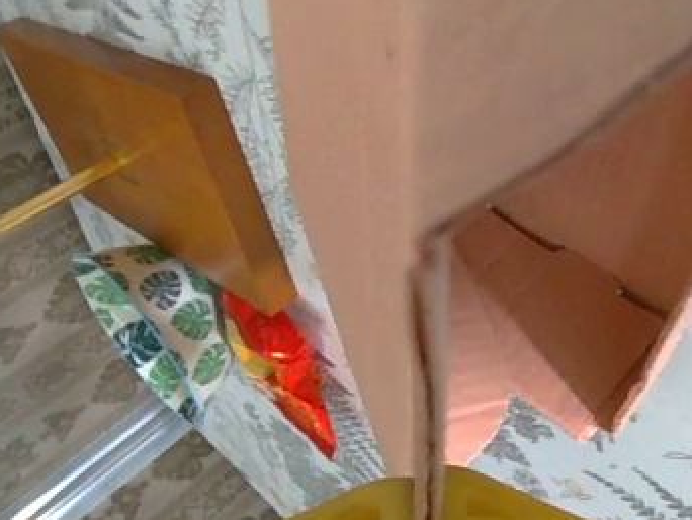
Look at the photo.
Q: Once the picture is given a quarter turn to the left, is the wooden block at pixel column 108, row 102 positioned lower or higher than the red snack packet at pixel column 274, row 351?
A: lower
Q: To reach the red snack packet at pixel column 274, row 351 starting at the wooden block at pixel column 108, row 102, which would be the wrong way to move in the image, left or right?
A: left
